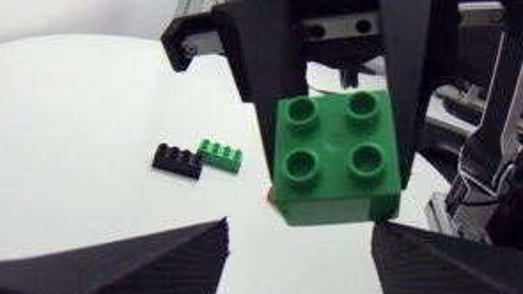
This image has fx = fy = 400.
> What is the depth value of the green brick at (335, 160)? Report lengths in inches.
Around 3.9 inches.
> How wide is the green brick at (335, 160), for grasping purposes? Report lengths in inches.
Around 1.2 inches.
